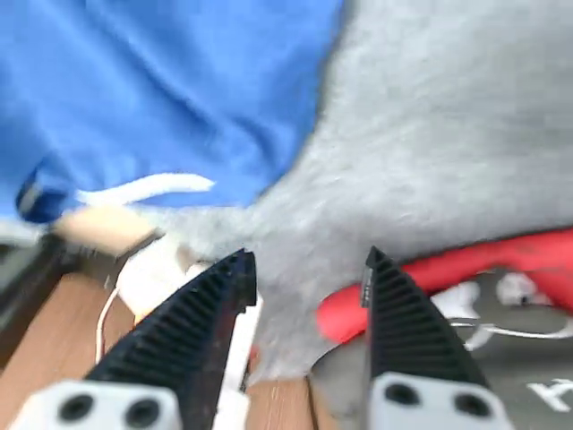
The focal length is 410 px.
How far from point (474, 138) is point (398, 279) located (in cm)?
5.9

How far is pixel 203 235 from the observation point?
8.16 inches

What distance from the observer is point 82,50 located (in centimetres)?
14.8

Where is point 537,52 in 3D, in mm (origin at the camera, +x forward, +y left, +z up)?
(113, -71, 44)

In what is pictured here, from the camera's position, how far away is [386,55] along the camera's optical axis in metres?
0.123

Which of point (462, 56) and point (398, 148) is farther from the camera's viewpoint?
point (398, 148)

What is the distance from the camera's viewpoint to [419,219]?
170 mm

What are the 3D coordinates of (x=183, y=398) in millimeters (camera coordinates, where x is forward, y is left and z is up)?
(79, 19, -36)

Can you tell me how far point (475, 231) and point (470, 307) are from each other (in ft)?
0.101

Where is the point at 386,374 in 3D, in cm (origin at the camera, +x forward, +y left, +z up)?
(8.1, -2.1, -3.3)

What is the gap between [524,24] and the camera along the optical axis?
4.29 inches

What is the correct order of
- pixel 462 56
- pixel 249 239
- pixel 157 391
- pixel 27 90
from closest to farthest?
pixel 157 391 → pixel 462 56 → pixel 27 90 → pixel 249 239

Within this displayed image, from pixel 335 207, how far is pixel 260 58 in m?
0.071

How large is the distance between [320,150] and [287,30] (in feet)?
0.152

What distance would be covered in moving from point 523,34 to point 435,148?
43mm

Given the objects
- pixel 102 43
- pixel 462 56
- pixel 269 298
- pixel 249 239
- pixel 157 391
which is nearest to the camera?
pixel 157 391

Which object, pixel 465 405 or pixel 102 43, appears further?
pixel 102 43

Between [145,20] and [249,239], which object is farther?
[249,239]

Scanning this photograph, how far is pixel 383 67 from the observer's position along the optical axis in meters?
0.126

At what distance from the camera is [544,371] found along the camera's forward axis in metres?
0.175

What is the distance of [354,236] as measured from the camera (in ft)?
0.614

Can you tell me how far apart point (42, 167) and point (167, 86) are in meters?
0.086

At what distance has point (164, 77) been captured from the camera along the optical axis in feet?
0.482
